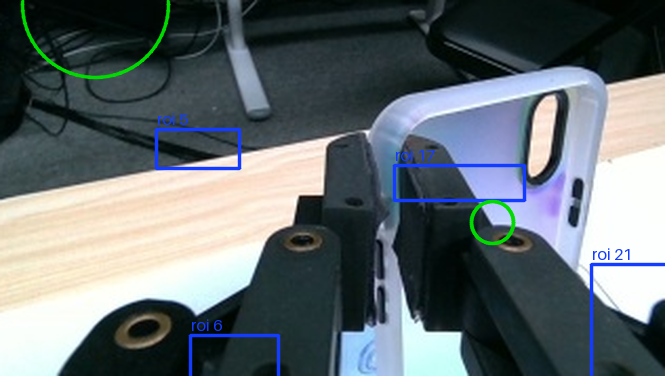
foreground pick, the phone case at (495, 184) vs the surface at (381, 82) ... the phone case at (495, 184)
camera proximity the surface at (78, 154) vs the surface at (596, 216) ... the surface at (596, 216)
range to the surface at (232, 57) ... 5.0 ft
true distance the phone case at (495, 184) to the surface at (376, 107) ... 4.3 ft
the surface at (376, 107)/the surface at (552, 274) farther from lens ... the surface at (376, 107)
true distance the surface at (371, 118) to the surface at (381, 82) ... 0.7 ft
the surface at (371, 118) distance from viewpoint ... 4.5 ft
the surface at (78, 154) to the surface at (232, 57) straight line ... 1.8 ft
